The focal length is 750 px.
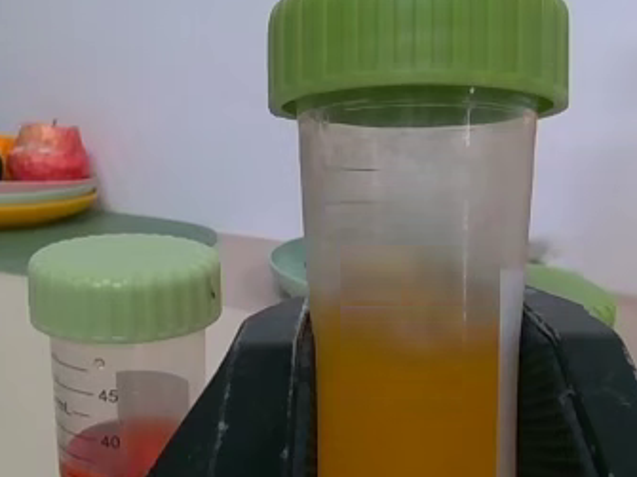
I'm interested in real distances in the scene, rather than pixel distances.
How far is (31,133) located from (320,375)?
0.690 meters

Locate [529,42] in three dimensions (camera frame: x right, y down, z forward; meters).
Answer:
(0.021, -0.019, 0.075)

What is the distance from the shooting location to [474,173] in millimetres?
76

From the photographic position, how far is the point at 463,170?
7.6 centimetres

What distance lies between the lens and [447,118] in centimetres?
7.5

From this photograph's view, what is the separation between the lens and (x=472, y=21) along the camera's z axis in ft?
0.233

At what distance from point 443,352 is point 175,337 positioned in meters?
0.060

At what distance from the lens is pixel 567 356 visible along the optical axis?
0.252ft

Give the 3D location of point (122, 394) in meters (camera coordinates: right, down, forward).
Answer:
(-0.033, 0.026, 0.126)

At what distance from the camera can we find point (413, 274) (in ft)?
0.255

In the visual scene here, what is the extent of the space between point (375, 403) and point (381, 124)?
1.16 inches

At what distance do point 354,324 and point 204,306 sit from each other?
5.5 cm

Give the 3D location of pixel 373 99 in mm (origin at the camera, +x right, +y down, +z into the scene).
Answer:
(6, -14, 76)

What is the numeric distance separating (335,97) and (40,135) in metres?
0.688

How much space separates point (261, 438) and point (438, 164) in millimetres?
32

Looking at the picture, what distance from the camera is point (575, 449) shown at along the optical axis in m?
0.065

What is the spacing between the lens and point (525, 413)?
81 millimetres

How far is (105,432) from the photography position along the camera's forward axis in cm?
13.0
